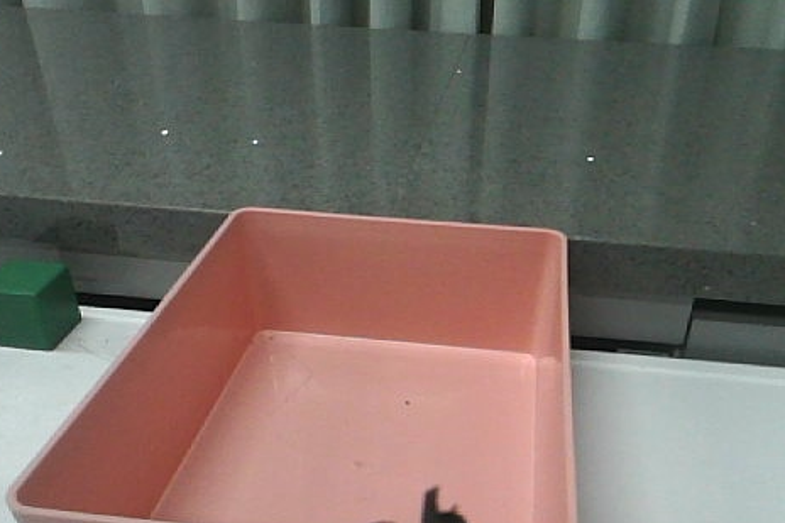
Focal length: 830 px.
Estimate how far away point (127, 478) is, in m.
0.45
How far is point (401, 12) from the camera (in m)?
1.14
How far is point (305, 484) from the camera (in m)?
0.50
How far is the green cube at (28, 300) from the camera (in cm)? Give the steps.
Real size ~ 6.6 cm
Edge pixels: (28, 261), (28, 347)
Size in pixels = 347 - 261 = 86 px
Depth = focal length * real size / size in pixels = 830 * 6.6 / 86 = 63.7 cm
